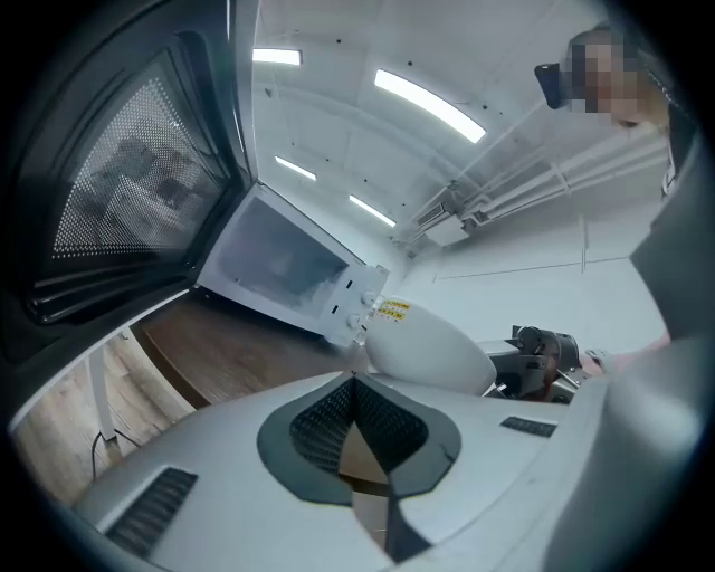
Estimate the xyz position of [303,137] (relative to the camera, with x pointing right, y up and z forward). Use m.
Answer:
(-1.234, 3.400, 3.030)

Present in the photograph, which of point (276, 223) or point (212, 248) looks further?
point (276, 223)

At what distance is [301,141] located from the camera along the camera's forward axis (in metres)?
3.15

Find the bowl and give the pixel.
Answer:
(430,351)

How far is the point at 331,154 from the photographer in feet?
10.65

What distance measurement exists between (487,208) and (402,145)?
5.566 ft

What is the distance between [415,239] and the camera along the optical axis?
4.20 meters

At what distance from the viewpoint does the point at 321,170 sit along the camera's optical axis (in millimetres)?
3863

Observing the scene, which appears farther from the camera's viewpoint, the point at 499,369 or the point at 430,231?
the point at 430,231

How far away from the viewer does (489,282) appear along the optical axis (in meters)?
1.95

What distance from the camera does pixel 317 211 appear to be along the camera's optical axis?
14.870 ft

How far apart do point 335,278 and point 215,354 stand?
0.33 meters

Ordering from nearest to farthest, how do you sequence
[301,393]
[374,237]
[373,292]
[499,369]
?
[301,393] → [499,369] → [373,292] → [374,237]

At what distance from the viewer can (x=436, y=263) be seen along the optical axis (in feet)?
11.74

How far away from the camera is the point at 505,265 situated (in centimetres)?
180.7

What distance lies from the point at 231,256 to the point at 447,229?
129.32 inches

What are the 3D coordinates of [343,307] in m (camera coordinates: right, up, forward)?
(-0.038, -0.059, 0.456)

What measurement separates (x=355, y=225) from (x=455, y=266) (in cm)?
296.4
